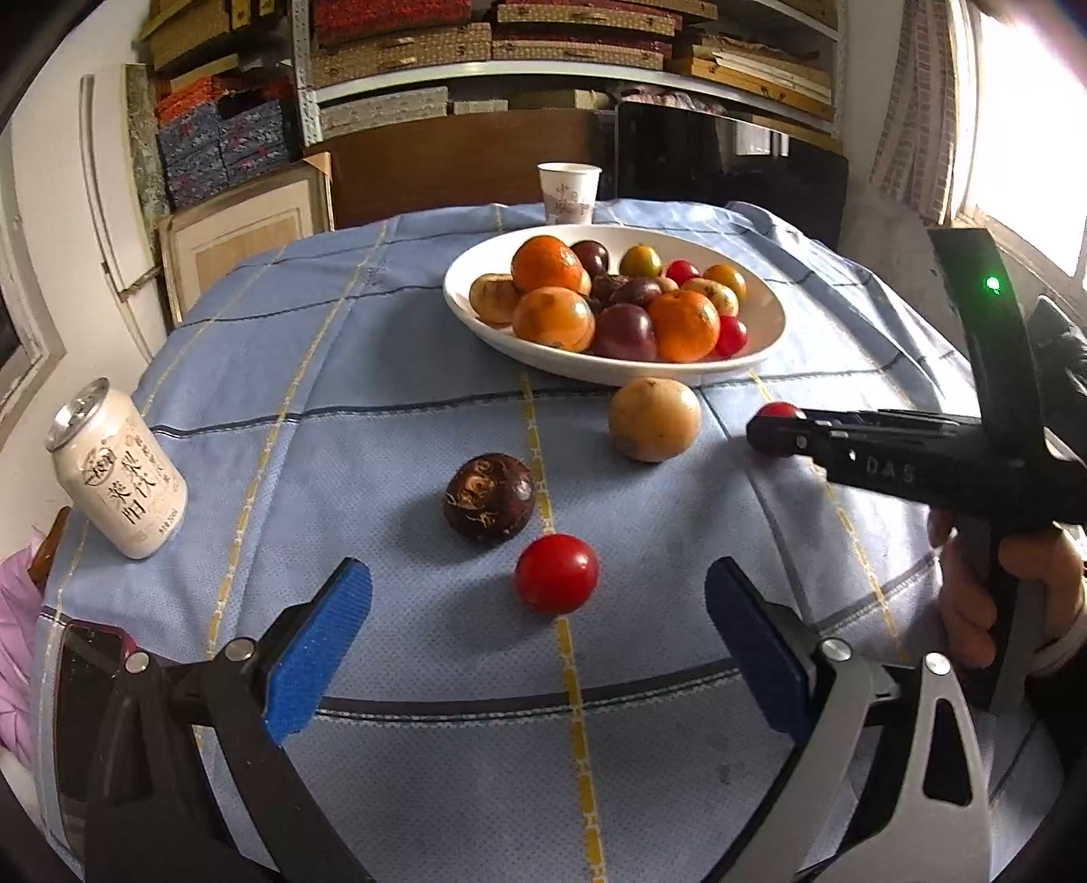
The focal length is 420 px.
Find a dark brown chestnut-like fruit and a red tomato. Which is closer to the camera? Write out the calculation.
Dark brown chestnut-like fruit: pixel (488, 501), depth ~ 16.7 cm
Red tomato: pixel (556, 574), depth ~ 14.0 cm
Comparison: 14.0 < 16.7
Answer: red tomato
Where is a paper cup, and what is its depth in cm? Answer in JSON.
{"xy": [568, 185], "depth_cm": 40.2}
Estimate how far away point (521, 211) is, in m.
0.511
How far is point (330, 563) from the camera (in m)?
0.166
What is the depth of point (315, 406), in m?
0.237
